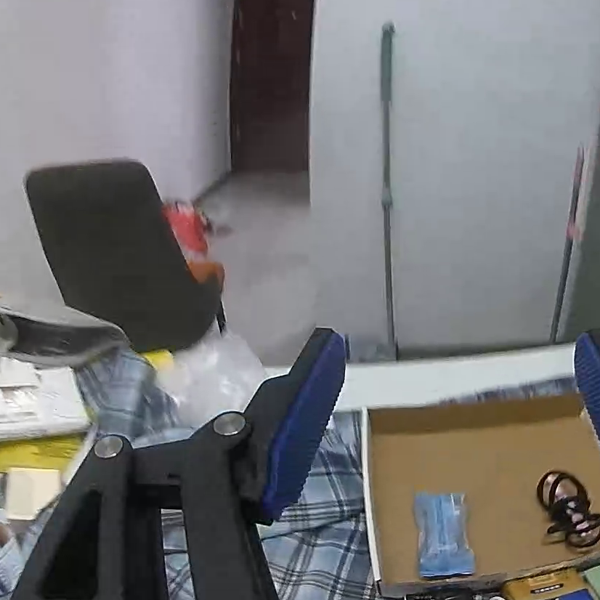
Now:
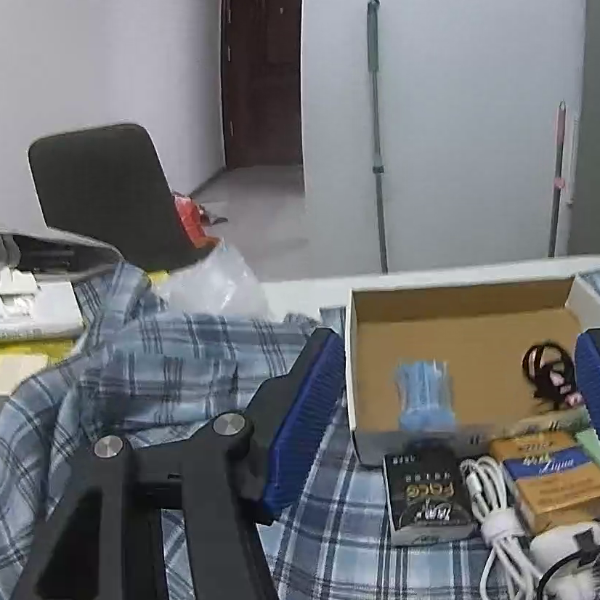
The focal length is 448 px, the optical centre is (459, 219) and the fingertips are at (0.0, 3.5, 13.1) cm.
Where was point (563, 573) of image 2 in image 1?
out of view
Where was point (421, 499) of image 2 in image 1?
out of view
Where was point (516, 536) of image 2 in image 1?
out of view
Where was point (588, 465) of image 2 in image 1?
out of view
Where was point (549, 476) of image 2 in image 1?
out of view
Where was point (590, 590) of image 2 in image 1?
out of view
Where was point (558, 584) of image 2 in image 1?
out of view
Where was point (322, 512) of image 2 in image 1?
out of view
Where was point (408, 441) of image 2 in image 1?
[429, 586]
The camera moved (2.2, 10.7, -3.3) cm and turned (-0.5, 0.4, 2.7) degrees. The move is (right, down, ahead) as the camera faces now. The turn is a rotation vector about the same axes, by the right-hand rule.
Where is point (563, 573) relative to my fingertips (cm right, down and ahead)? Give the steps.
Match in image 1: out of view, so can't triangulate
Depth: about 17.6 cm
Right of the camera: about 5.4 cm
Down from the camera: about 18.6 cm
Offset = (right, down, depth) - fingertips = (5.4, 18.6, 17.6) - (0.0, 3.5, 13.1) = (5.4, 15.1, 4.5) cm
Between the fingers? no
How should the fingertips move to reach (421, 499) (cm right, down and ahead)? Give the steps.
Match in image 1: out of view, so can't triangulate
Depth: about 22.8 cm
Right of the camera: about -2.3 cm
Down from the camera: about 16.7 cm
Offset = (right, down, depth) - fingertips = (-2.3, 16.7, 22.8) - (0.0, 3.5, 13.1) = (-2.3, 13.2, 9.7) cm
Between the fingers? no
